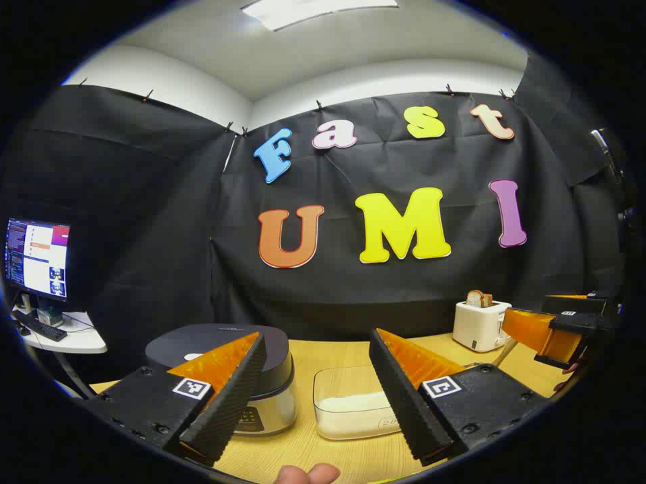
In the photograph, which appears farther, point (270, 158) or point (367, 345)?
point (270, 158)

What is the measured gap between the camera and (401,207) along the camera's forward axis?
709 mm

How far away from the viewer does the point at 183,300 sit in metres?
0.78

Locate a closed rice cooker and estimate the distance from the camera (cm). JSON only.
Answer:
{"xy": [277, 376], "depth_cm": 18.0}

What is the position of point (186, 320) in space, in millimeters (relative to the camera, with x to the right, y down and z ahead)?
(-625, 407, 766)

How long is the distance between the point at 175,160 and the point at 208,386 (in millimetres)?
1133

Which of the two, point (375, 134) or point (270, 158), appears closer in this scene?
point (375, 134)

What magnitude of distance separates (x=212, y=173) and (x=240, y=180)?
0.569ft

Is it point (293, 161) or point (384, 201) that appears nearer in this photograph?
point (384, 201)

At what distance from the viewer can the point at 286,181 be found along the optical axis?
3.106ft

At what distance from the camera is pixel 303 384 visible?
0.40 m

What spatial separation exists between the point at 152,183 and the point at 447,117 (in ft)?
4.46

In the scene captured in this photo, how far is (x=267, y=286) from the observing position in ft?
2.68

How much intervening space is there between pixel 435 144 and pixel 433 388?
90.3 centimetres

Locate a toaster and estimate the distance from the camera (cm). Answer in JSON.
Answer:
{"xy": [480, 325], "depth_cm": 40.6}

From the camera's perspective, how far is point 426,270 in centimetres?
65.3

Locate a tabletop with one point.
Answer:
(305, 457)

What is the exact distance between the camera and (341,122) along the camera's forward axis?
881mm

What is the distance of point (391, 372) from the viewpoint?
0.303 feet

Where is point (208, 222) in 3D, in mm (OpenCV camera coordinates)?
(-575, -115, 965)
